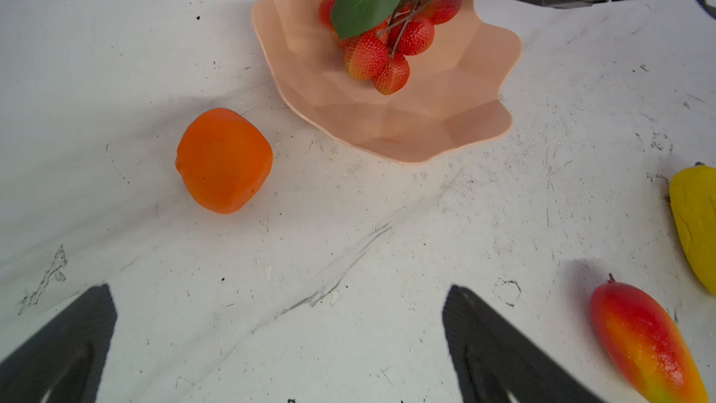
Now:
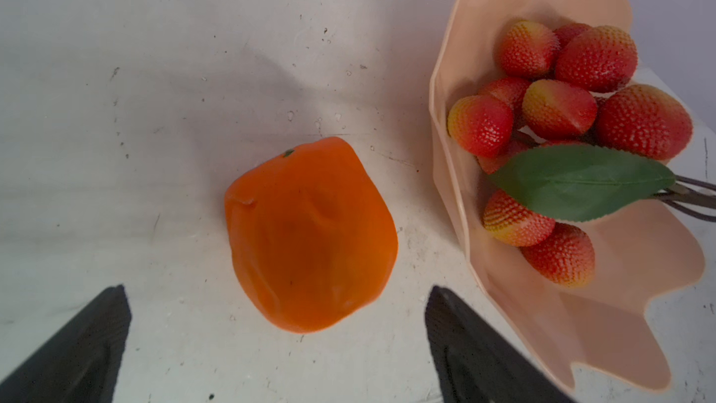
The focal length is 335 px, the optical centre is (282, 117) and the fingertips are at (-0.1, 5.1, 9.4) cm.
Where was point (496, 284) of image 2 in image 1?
[386, 140]
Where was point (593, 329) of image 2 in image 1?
[463, 126]
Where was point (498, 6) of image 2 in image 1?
out of view
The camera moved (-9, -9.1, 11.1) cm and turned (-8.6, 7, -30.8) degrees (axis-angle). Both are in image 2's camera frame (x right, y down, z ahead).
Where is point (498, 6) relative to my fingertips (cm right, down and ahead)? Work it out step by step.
Match in image 1: out of view, so can't triangulate
Depth by eye ≈ 23.0 cm
Right of the camera ≈ 14.8 cm
Down from the camera ≈ -7.1 cm
Offset = (right, down, depth) − fingertips = (14.8, -7.1, 23.0) − (-0.1, 5.1, 9.4) = (14.9, -12.2, 13.6) cm
Is that point where the fingertips would close? no
